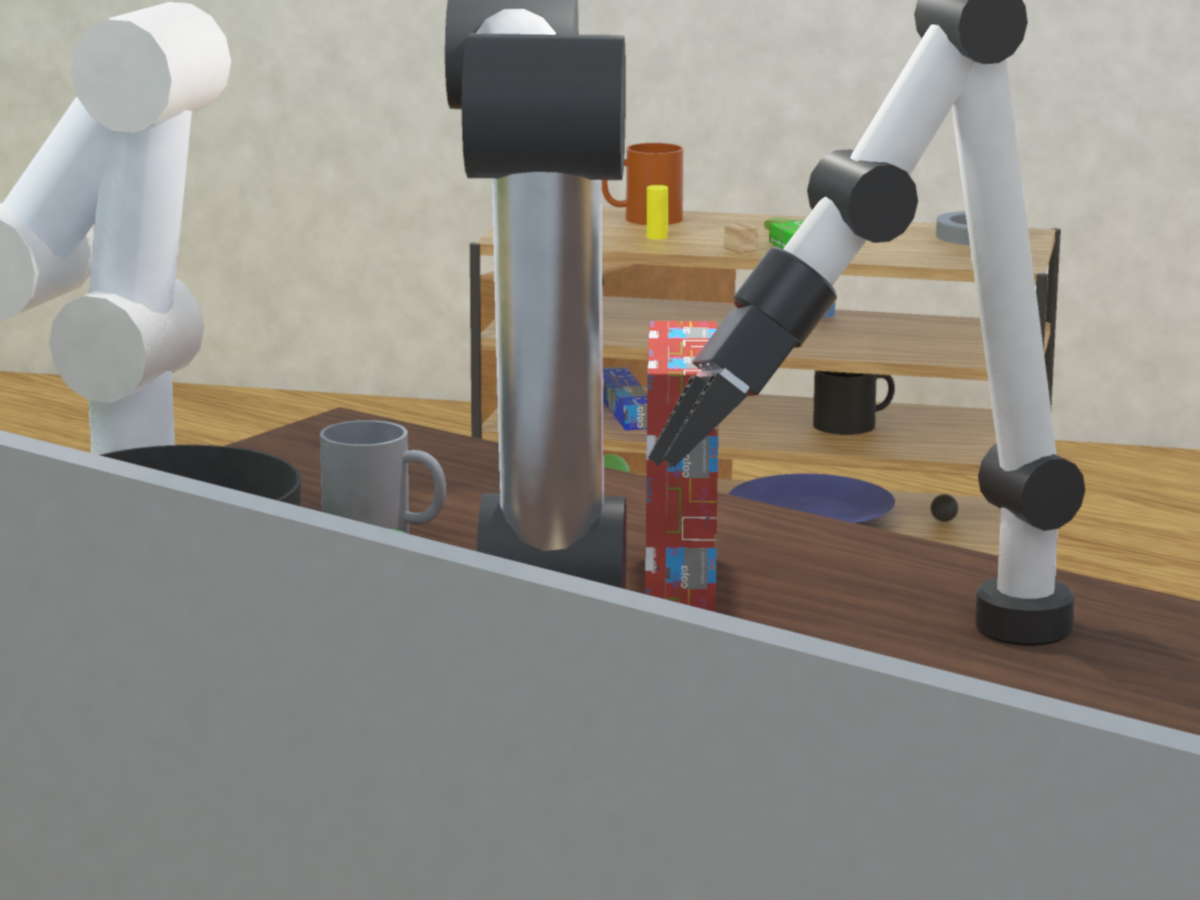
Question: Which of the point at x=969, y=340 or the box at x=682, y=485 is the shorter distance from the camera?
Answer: the box at x=682, y=485

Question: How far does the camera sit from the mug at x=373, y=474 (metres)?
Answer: 2.41 meters

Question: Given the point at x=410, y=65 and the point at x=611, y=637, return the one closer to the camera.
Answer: the point at x=611, y=637

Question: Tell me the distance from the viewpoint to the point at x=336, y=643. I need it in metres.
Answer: 1.58 meters

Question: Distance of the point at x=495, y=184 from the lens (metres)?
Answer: 1.96 meters

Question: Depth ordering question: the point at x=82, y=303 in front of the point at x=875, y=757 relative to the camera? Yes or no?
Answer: no

